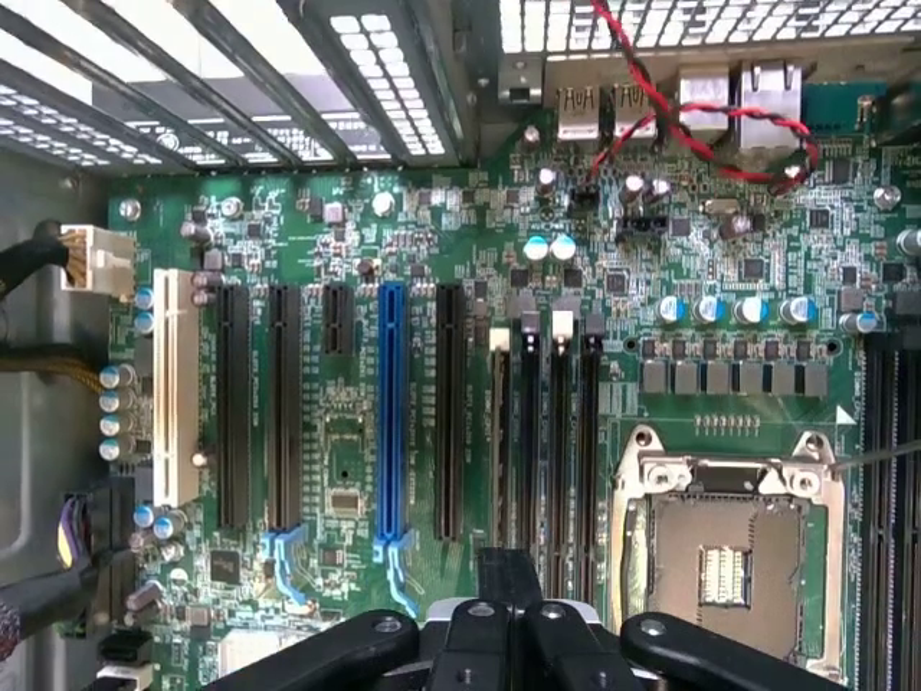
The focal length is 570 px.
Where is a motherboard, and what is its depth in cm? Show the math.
Pixel: (392, 373)
Edge pixels: (109, 391), (893, 384)
Size in the image = sqrt((893 - 109)^2 + (391 - 384)^2) = 784 px
True size ≈ 27.6 cm
Depth = focal length * true size / size in the image = 570 * 27.6 / 784 = 20.1 cm
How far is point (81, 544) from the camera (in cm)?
18.3
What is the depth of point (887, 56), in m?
0.16
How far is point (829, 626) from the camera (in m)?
0.19
